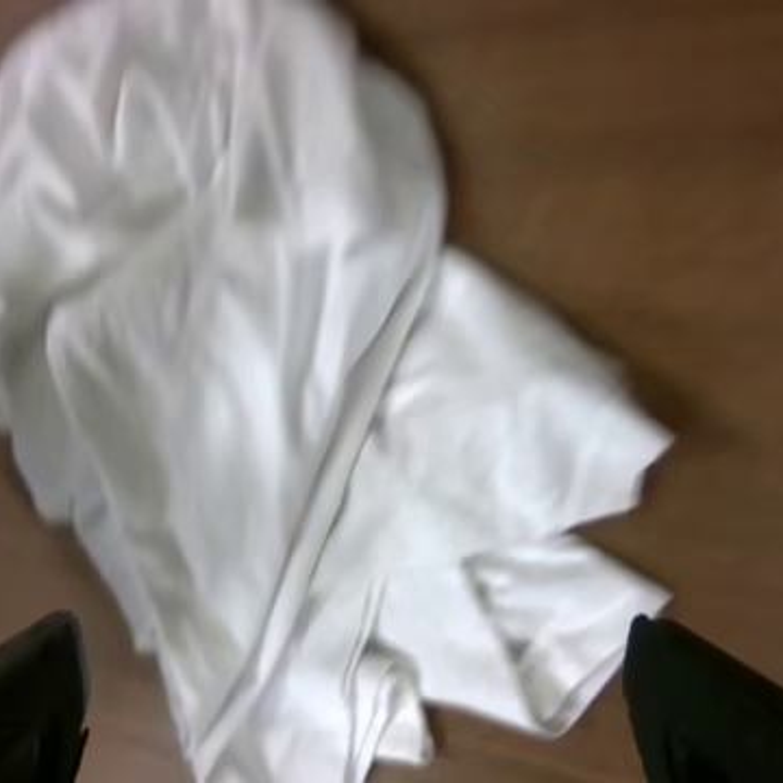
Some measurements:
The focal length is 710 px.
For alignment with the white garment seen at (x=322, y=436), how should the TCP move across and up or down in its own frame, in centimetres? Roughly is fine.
2 cm left / 5 cm down.
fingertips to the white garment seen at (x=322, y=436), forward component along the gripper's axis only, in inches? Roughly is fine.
6 in.
